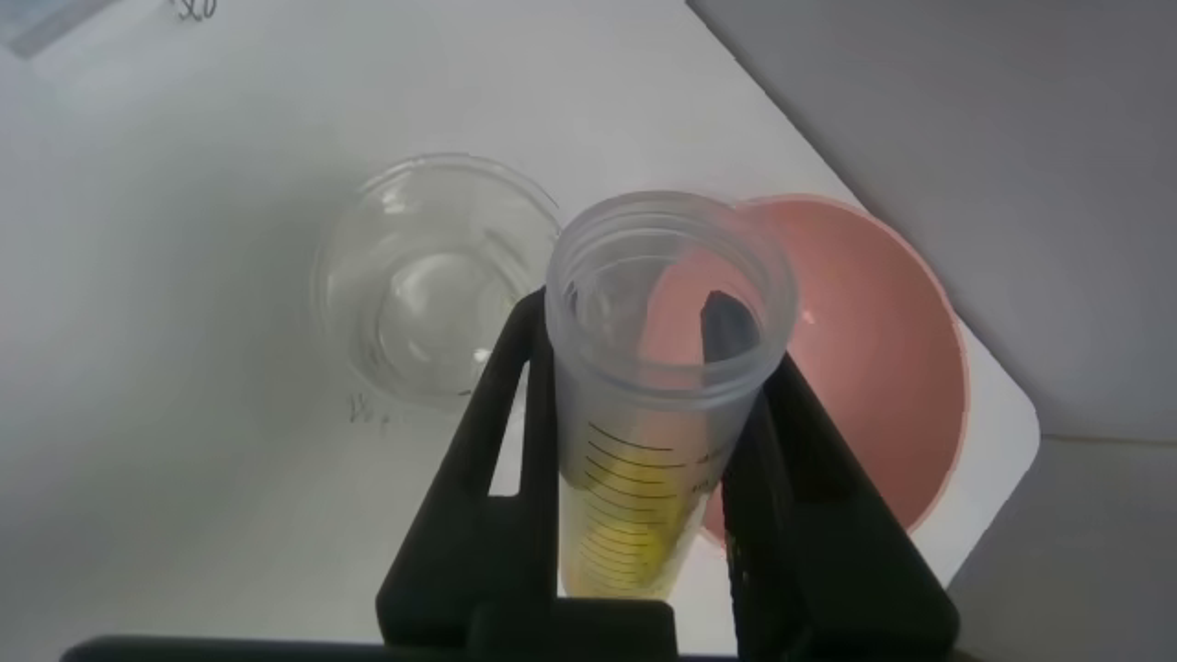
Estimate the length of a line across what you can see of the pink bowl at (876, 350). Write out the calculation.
Actual size ≈ 13.0 cm
Edge pixels: (787, 197), (955, 460)
Size in pixels = √((955 - 787)² + (460 - 197)²) = 312 px
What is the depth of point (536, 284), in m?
0.284
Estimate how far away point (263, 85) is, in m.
0.265
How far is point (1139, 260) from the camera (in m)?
0.247
